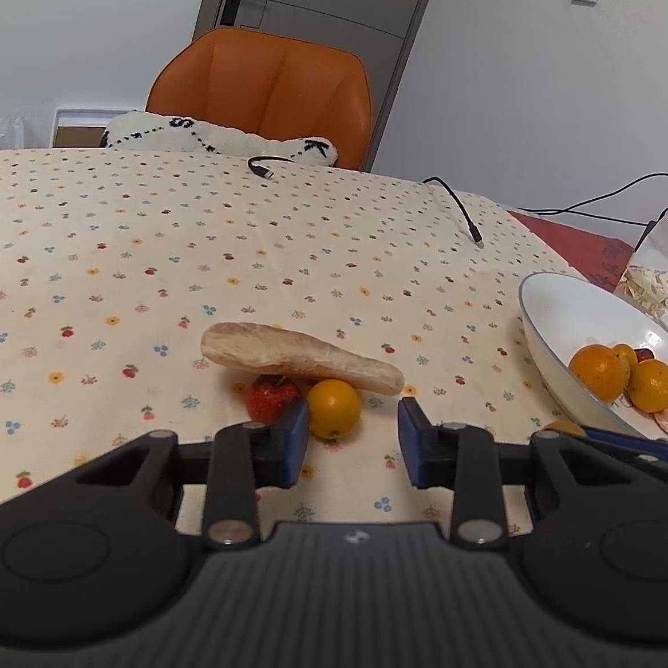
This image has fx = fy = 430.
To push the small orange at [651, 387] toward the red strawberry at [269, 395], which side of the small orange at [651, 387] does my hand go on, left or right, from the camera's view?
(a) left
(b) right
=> (b)
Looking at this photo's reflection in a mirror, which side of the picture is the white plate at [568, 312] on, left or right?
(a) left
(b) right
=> (a)
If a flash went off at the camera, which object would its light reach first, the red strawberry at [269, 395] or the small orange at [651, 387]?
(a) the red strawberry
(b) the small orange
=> (a)
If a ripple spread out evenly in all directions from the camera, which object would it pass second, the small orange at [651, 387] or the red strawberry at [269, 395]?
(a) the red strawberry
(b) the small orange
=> (b)
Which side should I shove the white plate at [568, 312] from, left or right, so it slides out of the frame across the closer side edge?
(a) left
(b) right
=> (a)
